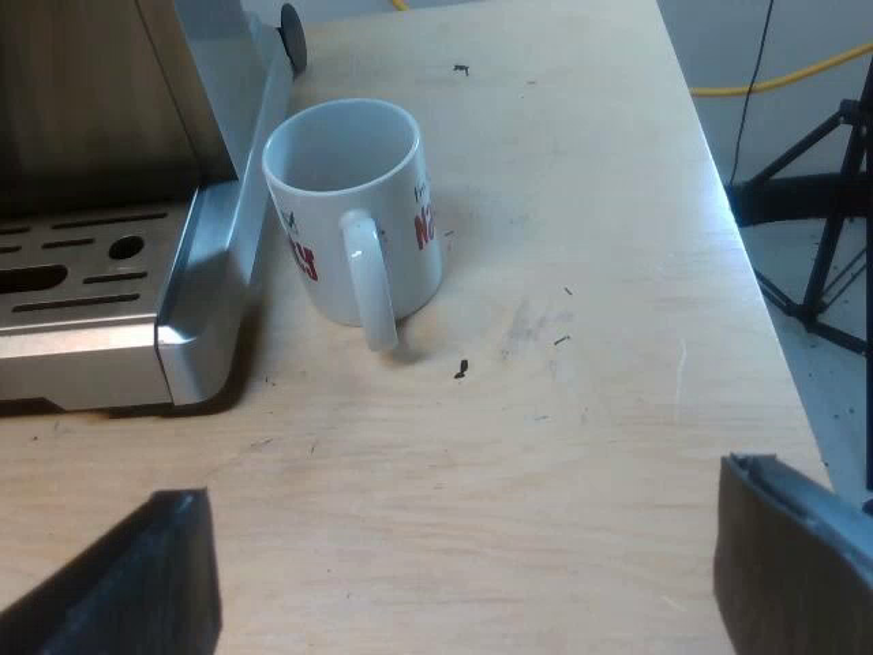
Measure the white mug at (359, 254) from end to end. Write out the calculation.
Real size ≈ 13.8 cm
Opposite edges: (332, 101), (377, 349)
Size in pixels = √((377 - 332)² + (349 - 101)²) = 252 px
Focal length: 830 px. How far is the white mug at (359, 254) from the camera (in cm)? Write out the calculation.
Distance from the camera = focal length · real size / size in pixels = 830 · 13.8 / 252 = 45.5 cm
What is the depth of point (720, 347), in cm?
43.0
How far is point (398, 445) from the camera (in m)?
0.412
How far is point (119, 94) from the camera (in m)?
0.443
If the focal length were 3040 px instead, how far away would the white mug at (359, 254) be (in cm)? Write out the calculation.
Distance from the camera = focal length · real size / size in pixels = 3040 · 13.8 / 252 = 166.5 cm
